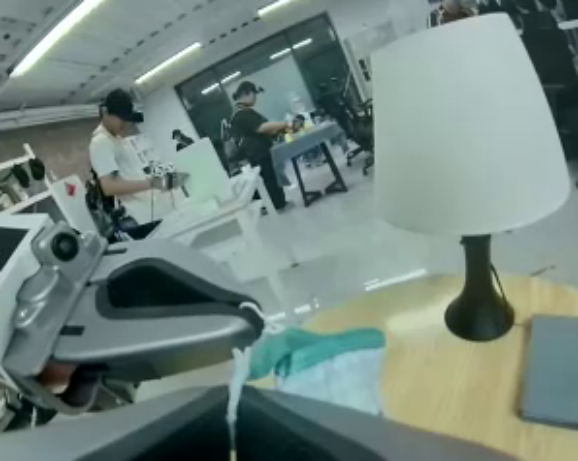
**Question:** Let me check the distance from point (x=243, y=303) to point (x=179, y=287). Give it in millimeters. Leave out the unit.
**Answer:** 45

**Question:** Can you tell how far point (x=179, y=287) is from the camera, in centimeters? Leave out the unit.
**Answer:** 16

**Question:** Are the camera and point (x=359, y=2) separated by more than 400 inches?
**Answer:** No

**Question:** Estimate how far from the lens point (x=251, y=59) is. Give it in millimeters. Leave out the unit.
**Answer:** 4460

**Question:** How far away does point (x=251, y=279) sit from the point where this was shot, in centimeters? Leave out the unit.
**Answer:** 225

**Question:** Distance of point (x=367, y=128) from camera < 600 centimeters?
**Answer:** Yes

